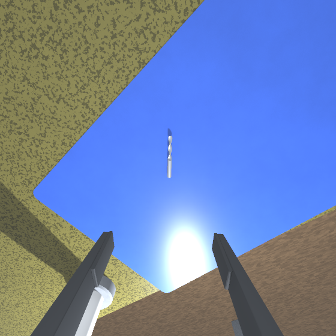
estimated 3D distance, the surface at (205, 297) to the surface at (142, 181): 228.4 centimeters.
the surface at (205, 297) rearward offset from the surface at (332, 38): 166.3 centimeters.
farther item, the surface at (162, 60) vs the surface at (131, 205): The surface at (131, 205).
